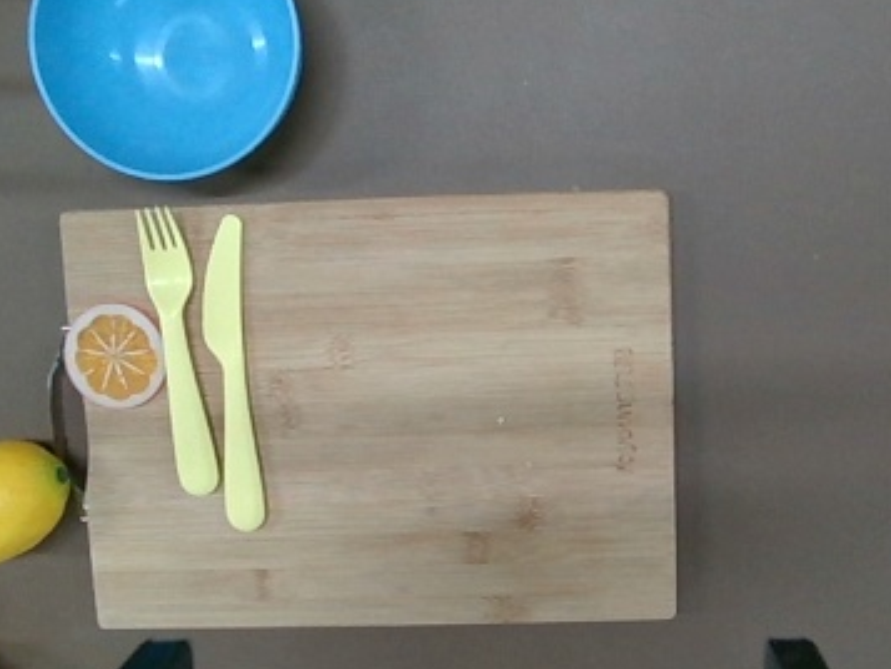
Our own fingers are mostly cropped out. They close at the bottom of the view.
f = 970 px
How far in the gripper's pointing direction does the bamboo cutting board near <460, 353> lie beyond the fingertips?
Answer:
363 millimeters
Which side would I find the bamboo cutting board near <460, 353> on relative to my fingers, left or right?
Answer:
left
